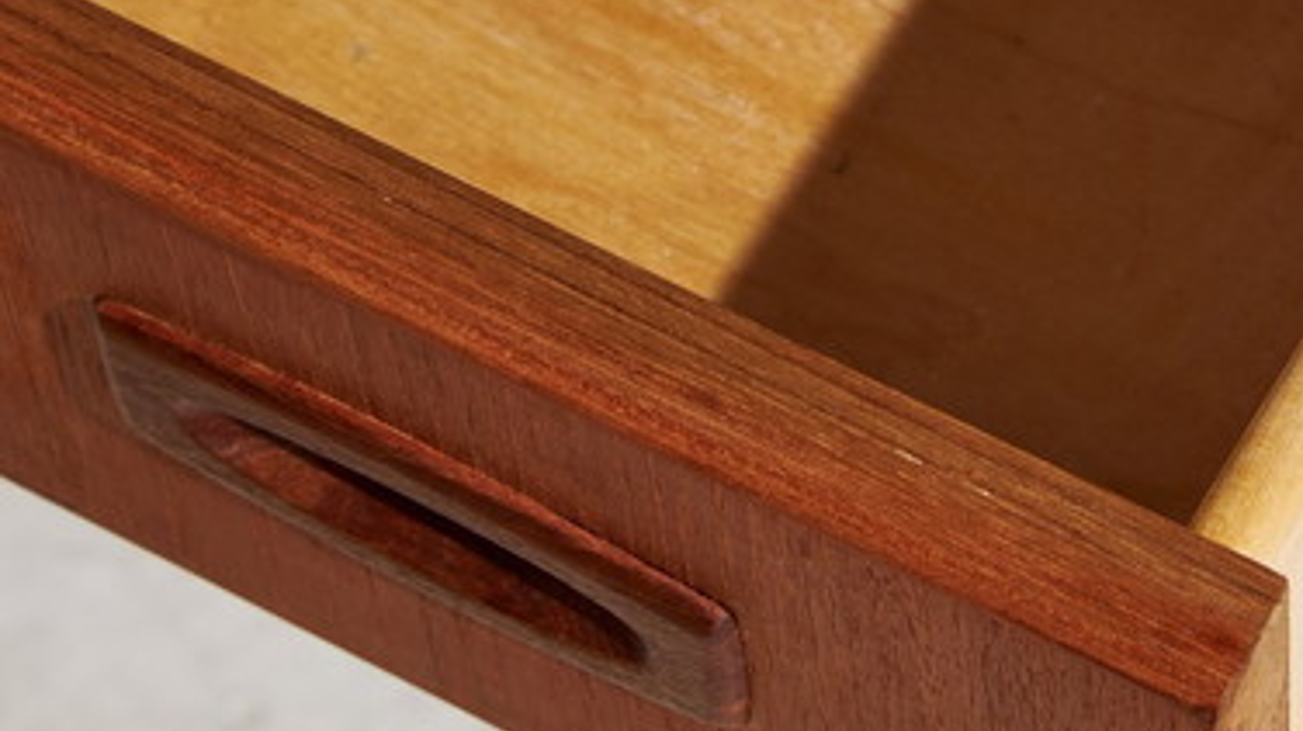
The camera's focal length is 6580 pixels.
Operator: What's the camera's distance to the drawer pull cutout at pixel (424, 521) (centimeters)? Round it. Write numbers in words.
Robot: one hundred two centimetres
